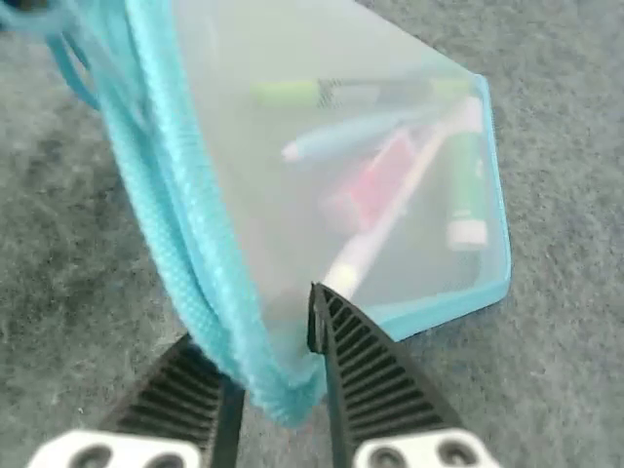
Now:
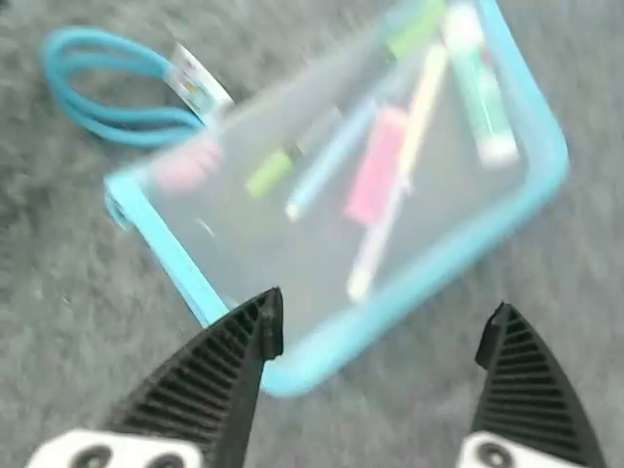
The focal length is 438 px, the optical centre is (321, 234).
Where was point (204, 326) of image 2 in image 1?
hidden
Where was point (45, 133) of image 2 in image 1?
[105, 223]
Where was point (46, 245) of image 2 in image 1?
[78, 343]
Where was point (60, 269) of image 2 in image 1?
[88, 373]
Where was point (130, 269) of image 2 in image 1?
hidden
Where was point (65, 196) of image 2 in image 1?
[112, 291]
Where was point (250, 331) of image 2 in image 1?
on the gripper
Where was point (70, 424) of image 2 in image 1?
out of view
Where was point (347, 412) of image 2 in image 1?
out of view
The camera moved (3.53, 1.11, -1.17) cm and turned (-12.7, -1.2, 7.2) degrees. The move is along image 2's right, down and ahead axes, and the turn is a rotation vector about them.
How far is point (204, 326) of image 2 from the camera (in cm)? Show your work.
Match in image 1: hidden, so can't triangulate
Depth by eye ~ 22.0 cm
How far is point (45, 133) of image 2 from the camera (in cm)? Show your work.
Match in image 1: (105, 223)
Lens distortion: small
Corrected for the turn = (105, 223) rotated by (12.7, 1.2, -7.2) degrees = (106, 152)
Parallax in x = 106 - 45 = 61 px
Pixels from centre = 106 - 321 = -215 px
Depth = (focal length * move right - pixels from centre * move ahead) / parallax = (438 * 3.53 - (-215) * (-1.17)) / 61 = (1546.14 - 251.55) / 61 = 1294.59 / 61 = 21.2 cm
